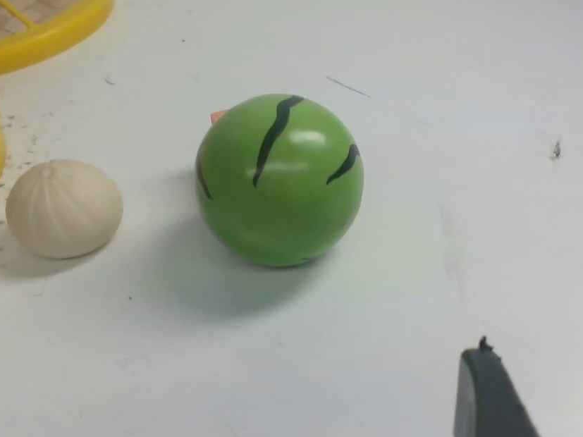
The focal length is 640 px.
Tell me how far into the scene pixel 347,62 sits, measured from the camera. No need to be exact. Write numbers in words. Forty-three centimetres.
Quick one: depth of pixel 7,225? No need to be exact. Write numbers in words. Thirty-three centimetres.
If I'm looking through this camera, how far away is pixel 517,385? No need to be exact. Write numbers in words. Twenty-four centimetres.
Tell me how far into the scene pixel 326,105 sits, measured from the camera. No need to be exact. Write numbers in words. Thirty-nine centimetres.
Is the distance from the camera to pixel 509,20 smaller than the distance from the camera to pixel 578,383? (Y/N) N.
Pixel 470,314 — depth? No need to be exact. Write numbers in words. Twenty-six centimetres.
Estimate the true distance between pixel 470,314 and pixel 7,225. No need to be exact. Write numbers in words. Twenty-three centimetres.
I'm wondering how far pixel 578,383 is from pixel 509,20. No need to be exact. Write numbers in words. Thirty centimetres.
